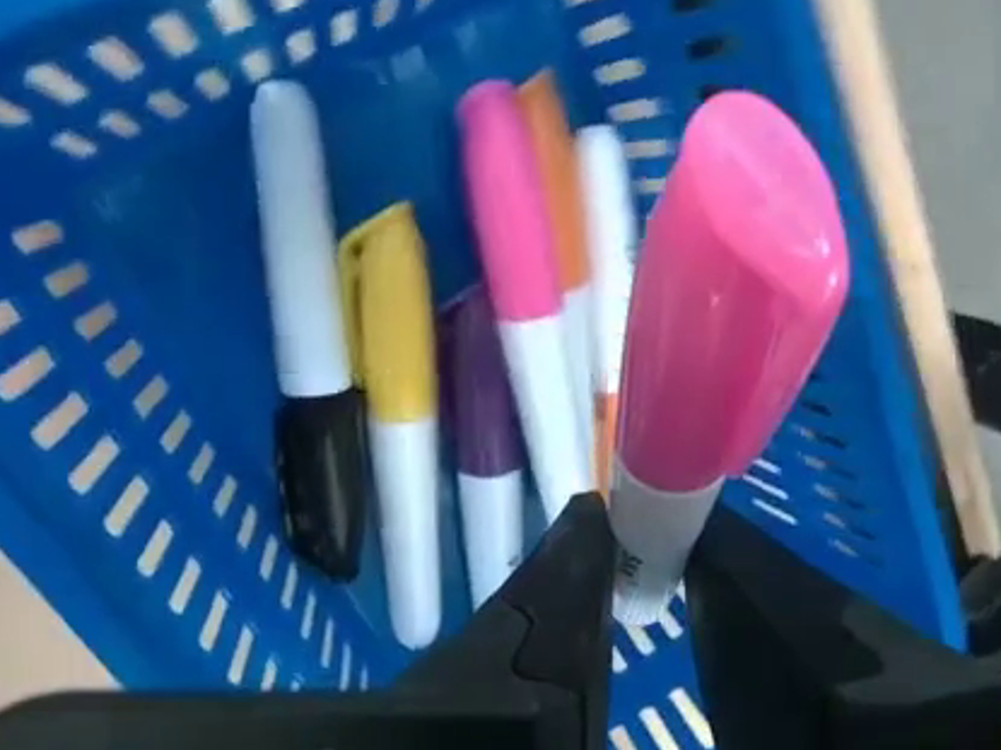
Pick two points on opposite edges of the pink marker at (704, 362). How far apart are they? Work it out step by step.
Physical span ~ 1.6 cm
Opposite edges: (625, 340), (799, 390)
Apparent span = sqrt((799 - 625)**2 + (390 - 340)**2) = 181 px
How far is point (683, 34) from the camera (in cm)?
11.7
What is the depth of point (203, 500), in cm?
12.8
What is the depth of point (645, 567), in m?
0.097
